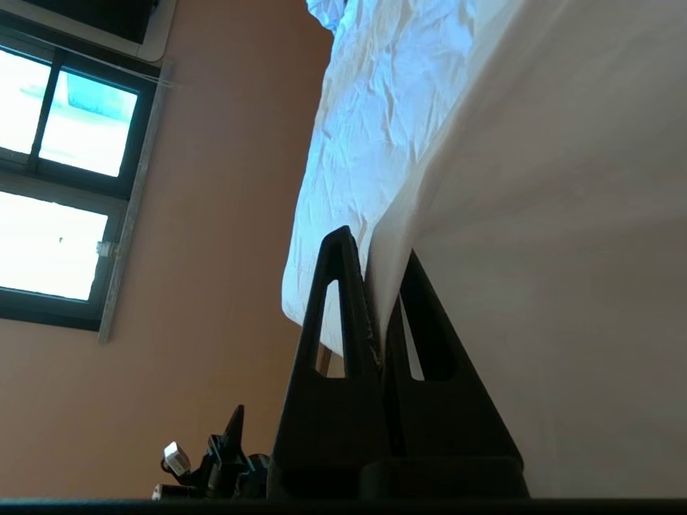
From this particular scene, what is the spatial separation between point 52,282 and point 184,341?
0.60m

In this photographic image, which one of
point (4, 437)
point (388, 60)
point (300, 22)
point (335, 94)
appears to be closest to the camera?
point (388, 60)

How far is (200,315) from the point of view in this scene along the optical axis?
207.6cm

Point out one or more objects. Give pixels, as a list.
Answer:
- blown-out window [2,178]

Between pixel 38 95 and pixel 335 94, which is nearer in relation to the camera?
pixel 335 94

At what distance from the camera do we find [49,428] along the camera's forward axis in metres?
1.84

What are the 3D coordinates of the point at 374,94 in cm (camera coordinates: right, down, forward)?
(7.1, -38.5, 108.9)

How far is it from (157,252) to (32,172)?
23.12 inches

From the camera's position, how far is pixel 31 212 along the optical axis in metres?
1.85

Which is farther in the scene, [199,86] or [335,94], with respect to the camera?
[199,86]

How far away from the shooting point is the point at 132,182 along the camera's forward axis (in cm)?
198.9

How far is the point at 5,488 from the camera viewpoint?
70.12 inches

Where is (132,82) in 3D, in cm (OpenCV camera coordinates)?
(-92.8, -76.5, 197.4)

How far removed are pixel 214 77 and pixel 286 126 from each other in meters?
0.40

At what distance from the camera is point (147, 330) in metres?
1.99

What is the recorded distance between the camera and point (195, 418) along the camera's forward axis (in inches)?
81.34

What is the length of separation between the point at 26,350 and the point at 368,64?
1.73 m

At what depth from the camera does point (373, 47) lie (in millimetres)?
1155
